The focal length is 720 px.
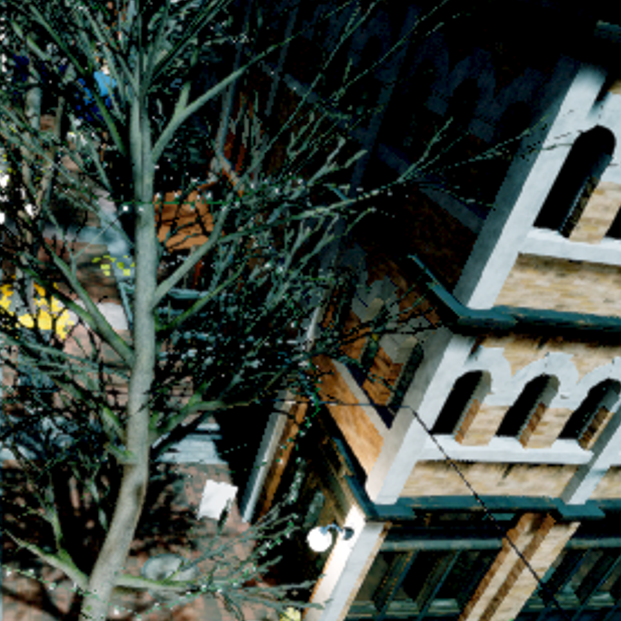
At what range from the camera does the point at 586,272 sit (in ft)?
27.9

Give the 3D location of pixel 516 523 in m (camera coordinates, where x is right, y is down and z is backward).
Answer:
(2.89, 3.12, -10.82)

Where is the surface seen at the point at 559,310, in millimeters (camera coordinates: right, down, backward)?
(2699, 42, -8654)

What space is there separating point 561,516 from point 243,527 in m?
5.35

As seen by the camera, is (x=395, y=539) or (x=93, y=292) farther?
(x=93, y=292)

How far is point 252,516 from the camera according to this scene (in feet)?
42.4

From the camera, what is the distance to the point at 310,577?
11.1 m

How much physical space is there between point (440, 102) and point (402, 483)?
15.1 feet

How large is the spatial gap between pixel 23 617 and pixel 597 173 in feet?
30.3

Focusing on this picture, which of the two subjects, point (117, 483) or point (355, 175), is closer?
point (117, 483)

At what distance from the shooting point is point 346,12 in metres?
11.4

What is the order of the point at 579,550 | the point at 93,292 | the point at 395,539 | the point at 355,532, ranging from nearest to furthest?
the point at 355,532, the point at 395,539, the point at 579,550, the point at 93,292

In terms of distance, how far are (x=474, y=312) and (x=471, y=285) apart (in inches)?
11.1

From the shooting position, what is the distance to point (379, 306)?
10026 mm

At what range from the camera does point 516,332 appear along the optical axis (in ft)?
28.3

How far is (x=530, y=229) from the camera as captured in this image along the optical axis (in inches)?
319

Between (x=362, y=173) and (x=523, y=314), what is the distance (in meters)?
3.19

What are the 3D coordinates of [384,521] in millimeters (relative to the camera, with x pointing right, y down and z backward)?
(889, 2717, -9272)

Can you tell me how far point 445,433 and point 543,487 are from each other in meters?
1.97

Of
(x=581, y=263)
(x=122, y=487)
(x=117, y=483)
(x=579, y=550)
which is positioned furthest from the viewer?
(x=579, y=550)

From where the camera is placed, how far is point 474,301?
794 centimetres

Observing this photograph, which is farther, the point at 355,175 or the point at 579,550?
the point at 579,550

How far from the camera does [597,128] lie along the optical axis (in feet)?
25.5
